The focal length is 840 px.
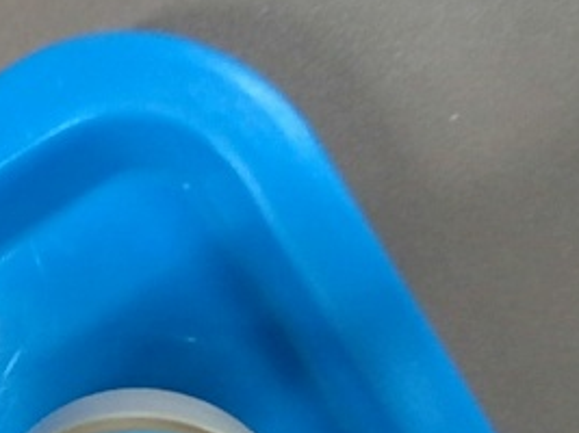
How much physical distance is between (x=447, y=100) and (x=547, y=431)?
0.237 ft

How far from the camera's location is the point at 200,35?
0.549 ft

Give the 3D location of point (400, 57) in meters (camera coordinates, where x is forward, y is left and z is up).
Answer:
(0.170, -0.021, 0.031)

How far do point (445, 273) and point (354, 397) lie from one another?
33 millimetres

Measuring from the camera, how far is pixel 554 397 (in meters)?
0.18

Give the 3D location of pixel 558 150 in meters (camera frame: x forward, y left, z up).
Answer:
(0.174, -0.053, 0.013)

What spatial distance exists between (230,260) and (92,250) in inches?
1.11

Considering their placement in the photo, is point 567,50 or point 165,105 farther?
point 567,50

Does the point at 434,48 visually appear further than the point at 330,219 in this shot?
Yes

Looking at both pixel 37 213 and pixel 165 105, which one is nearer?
pixel 165 105

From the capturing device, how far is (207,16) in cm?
16.7

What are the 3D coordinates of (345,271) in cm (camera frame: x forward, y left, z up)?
(14.3, -0.9, -0.9)

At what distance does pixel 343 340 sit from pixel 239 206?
0.03 meters

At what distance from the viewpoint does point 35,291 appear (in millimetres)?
167

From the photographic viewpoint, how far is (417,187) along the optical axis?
173mm

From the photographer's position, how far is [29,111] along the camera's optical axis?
0.446ft

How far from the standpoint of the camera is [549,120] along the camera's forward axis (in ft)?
0.57

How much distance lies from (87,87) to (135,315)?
2.05 inches

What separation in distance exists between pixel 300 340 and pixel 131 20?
0.238 ft

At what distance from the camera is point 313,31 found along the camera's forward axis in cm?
16.8

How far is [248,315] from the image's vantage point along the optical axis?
17.0 cm
